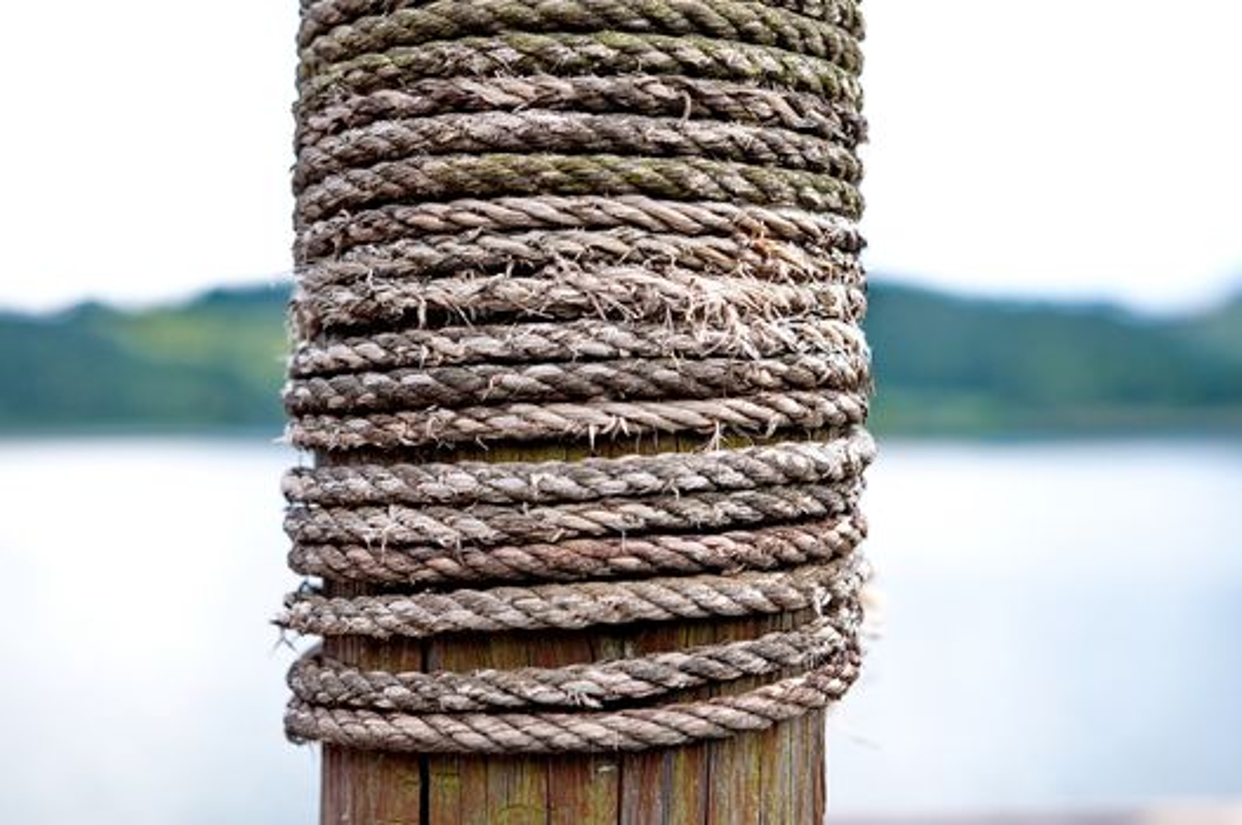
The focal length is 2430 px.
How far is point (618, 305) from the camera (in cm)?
96.0
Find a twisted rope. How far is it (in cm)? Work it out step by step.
Location: (585, 477)
Endpoints: (288, 491), (868, 463)
Apparent size = √((868 - 288)² + (491 - 463)²) = 581 px
Physical size ≈ 23.0 cm
Depth = focal length × physical size / apparent size = 2430 × 23.0 / 581 = 96.2 cm
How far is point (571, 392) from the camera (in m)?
0.96
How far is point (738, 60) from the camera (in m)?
0.98
